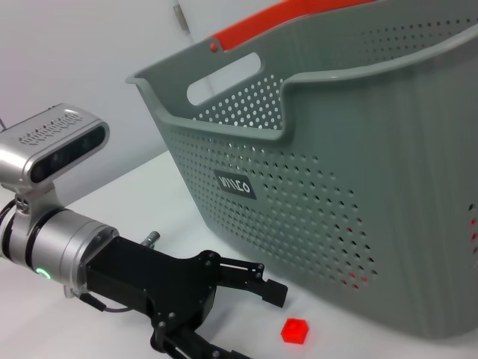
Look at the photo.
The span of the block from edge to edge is 2.1 cm.
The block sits 35.0 cm from the camera.
